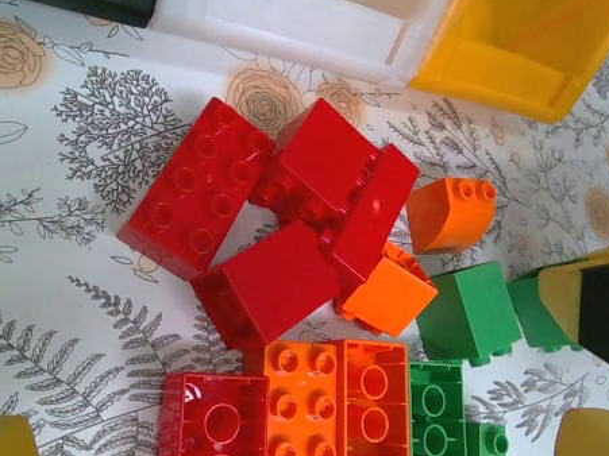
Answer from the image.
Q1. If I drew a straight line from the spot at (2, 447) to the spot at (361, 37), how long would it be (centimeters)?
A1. About 20.1 centimeters

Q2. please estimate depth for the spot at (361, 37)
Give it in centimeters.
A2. About 22.7 centimeters

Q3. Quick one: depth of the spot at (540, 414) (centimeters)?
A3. About 28.5 centimeters

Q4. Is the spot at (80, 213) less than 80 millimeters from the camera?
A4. No

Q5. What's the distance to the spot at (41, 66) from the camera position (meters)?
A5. About 0.190 meters

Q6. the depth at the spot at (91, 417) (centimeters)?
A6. About 17.0 centimeters

